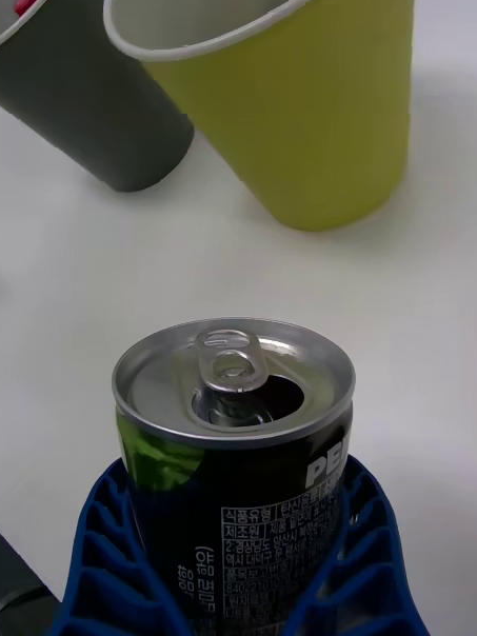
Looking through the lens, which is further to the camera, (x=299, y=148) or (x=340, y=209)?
(x=340, y=209)

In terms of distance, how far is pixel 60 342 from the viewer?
1.642ft

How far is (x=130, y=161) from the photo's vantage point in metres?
0.500

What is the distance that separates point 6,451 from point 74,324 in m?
0.163

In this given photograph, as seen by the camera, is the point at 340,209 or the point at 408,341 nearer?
the point at 408,341

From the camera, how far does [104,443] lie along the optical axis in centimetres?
41.8

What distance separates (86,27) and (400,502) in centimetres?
47.9

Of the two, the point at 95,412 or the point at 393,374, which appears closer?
the point at 393,374

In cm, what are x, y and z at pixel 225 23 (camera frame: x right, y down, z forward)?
(-1.1, -26.2, 36.5)

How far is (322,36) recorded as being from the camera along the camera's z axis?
0.718 ft

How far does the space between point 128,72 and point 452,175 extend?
1.099 feet

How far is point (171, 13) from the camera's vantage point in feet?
1.099

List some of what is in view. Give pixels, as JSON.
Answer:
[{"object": "can", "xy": [238, 443]}]

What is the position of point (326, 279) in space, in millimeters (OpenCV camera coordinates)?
(82, -36, 386)

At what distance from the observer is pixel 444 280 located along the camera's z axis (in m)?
0.339

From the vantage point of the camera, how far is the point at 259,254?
429 millimetres

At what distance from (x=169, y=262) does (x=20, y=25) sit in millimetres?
249

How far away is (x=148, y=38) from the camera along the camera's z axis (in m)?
0.323
